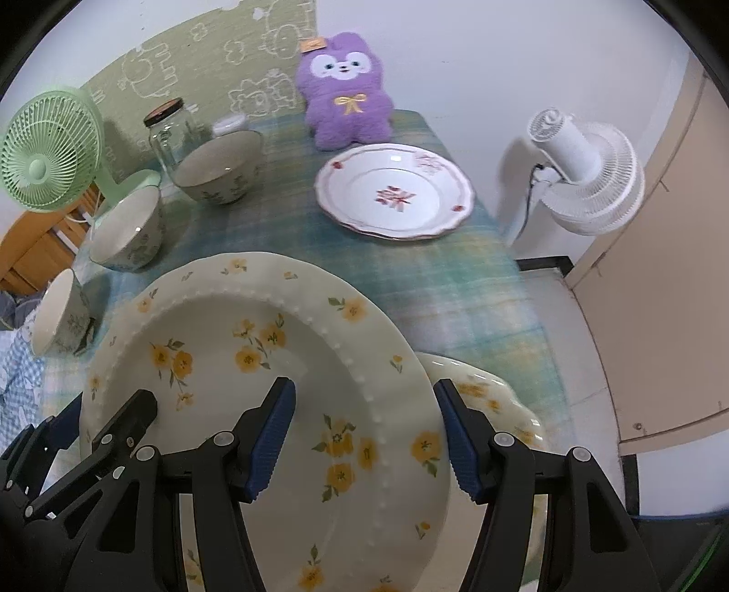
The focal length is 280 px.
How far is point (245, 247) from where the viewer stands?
286 mm

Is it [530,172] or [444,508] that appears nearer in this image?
[444,508]

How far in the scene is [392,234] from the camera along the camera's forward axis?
0.245 metres

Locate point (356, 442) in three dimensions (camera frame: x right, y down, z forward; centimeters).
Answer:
(-0.3, 5.1, 10.1)

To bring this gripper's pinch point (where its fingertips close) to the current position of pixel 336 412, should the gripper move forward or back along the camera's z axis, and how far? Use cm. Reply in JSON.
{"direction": "back", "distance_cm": 1.9}

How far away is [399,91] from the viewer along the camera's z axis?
41.0 centimetres

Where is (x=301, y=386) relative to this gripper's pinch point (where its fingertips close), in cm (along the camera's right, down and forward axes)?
(-2.9, -0.3, -0.7)

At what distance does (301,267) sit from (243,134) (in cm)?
30.8

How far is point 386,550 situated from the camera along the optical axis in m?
0.073

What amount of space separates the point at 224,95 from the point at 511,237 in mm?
707

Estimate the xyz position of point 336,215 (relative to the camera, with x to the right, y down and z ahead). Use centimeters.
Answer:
(-2.5, -9.2, 25.6)

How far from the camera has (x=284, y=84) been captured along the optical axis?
0.365 meters

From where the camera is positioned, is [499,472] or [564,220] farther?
[564,220]

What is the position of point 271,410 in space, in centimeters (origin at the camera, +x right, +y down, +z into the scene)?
(-3.2, 3.5, 9.1)

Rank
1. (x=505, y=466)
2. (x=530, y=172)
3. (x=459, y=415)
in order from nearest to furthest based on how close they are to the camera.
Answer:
(x=505, y=466)
(x=459, y=415)
(x=530, y=172)

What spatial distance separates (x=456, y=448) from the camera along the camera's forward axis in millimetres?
82

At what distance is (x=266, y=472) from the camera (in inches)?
2.90

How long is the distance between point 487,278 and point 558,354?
0.980 m

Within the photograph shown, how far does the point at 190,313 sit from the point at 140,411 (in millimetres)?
60

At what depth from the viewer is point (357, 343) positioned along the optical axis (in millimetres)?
108

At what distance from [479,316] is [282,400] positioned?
198 millimetres

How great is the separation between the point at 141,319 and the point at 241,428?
9.6cm

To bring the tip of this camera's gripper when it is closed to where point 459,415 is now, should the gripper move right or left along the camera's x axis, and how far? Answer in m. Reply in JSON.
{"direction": "right", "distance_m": 0.032}

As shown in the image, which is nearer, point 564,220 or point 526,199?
point 564,220

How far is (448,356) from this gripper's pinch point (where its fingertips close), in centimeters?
11.8

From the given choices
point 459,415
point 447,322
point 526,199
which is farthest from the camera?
point 526,199

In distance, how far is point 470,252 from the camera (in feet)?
0.897
